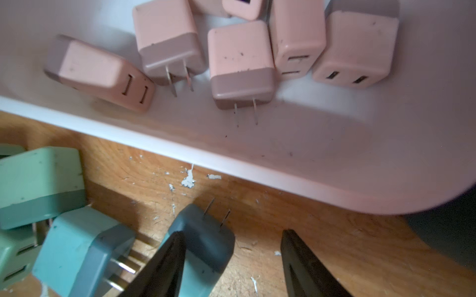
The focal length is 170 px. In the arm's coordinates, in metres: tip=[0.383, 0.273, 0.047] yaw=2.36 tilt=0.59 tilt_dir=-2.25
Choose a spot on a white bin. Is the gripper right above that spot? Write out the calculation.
White bin: at (336, 134)
Spot straight below the gripper: (236, 222)
Offset right in the picture: about 0.074 m
Offset up in the picture: about 0.061 m
Picture right, in the arm's axes = (cos(yaw), sin(yaw)) = (cos(2.36), sin(2.36)) = (-0.710, 0.704)
Picture up, in the arm's axes = (-sin(yaw), cos(yaw)) = (-0.704, -0.710)
Move = offset right * picture right + offset up * picture up = 0.074 * (-0.710, 0.704) + 0.061 * (-0.704, -0.710) = (-0.095, 0.009) m
New position = tip + move = (0.383, 0.273) + (-0.095, 0.009) = (0.288, 0.282) m
Length of the move = sqrt((-0.095)^2 + 0.009^2) = 0.095 m
Lined up (within 0.02 m)? 0.095 >= 0.02, so no
